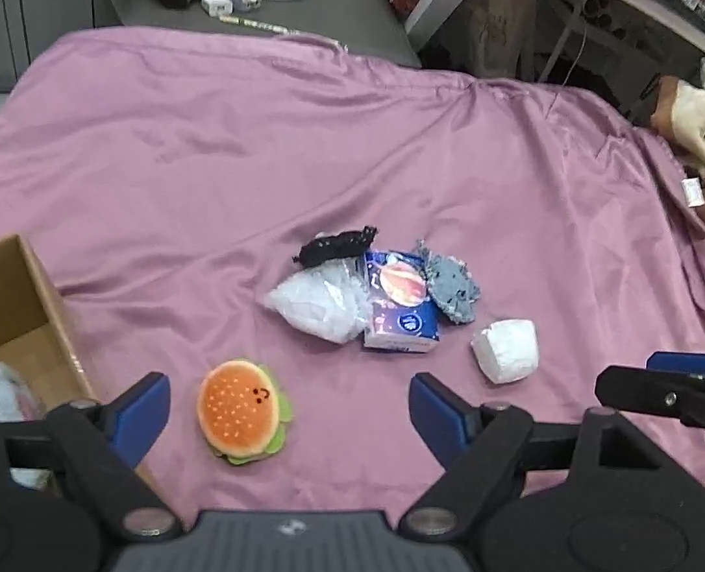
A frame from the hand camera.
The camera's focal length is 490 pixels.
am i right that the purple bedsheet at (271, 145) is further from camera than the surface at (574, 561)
Yes.
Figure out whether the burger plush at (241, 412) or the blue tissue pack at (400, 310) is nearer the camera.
The burger plush.
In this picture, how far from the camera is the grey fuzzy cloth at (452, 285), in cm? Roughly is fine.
~37cm.
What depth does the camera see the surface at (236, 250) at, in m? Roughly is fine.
~0.35m.
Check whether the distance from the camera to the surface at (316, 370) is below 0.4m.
Yes.
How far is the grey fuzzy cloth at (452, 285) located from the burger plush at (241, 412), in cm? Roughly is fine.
~19cm.
